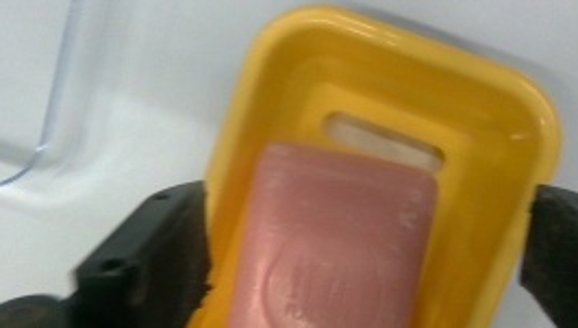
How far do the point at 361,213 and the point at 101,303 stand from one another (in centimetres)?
7.6

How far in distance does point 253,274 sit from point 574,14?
0.14m

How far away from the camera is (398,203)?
0.414 feet

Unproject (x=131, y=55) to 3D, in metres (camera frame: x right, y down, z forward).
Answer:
(-0.058, -0.040, 0.181)

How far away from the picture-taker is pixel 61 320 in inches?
2.54

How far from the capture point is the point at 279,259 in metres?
0.13

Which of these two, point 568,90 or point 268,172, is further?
point 568,90

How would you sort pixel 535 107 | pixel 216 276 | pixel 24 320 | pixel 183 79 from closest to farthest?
pixel 24 320 → pixel 535 107 → pixel 216 276 → pixel 183 79

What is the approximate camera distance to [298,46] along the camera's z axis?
14.2 centimetres

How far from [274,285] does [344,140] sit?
0.183 feet

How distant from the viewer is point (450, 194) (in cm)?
15.3

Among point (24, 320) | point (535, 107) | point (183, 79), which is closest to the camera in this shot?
point (24, 320)

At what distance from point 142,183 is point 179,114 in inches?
1.17

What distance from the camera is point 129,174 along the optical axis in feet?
0.60

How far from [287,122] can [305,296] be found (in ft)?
0.19

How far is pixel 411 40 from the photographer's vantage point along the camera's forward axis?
131mm

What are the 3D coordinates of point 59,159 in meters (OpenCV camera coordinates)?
(-0.087, -0.001, 0.186)

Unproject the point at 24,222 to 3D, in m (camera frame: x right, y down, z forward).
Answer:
(-0.102, 0.023, 0.189)

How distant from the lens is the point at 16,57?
18.7 cm

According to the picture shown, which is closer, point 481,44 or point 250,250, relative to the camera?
point 250,250

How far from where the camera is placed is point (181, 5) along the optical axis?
17.7cm

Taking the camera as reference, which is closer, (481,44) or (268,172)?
(268,172)
